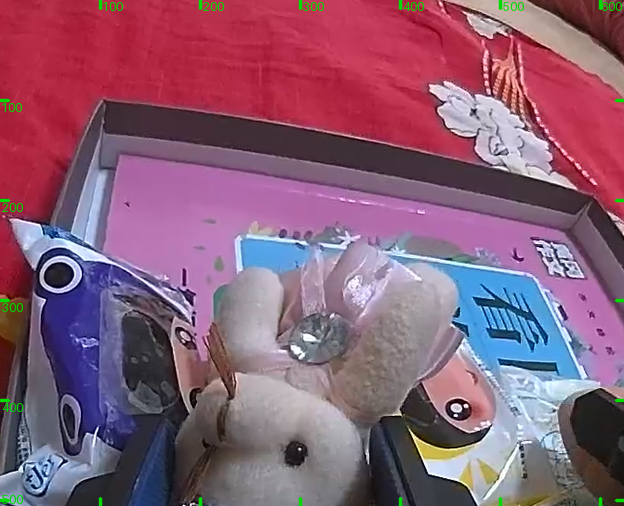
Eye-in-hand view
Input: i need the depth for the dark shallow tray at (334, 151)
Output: The dark shallow tray at (334, 151) appears at a camera distance of 291 millimeters.
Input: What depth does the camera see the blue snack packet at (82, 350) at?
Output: Measured from the camera, the blue snack packet at (82, 350) is 133 millimeters away.
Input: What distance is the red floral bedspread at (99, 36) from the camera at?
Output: In camera coordinates, the red floral bedspread at (99, 36) has a depth of 323 millimeters.
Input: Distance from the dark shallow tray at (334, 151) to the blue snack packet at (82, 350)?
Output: The Euclidean distance from the blue snack packet at (82, 350) to the dark shallow tray at (334, 151) measures 188 millimeters.
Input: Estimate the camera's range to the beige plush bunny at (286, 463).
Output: The beige plush bunny at (286, 463) sits 110 millimeters from the camera.
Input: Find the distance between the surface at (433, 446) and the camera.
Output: The surface at (433, 446) has a depth from the camera of 160 millimeters.
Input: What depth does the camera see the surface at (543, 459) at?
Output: Measured from the camera, the surface at (543, 459) is 159 millimeters away.
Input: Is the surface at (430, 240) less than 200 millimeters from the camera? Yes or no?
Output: no
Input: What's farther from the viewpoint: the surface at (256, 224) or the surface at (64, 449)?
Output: From the camera's viewpoint, the farther of the surface at (256, 224) and the surface at (64, 449) is the surface at (256, 224).
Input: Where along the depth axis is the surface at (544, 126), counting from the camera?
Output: From the lens, the surface at (544, 126) is about 444 millimeters away.
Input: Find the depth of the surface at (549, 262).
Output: Along the camera's viewing axis, the surface at (549, 262) is 318 millimeters out.
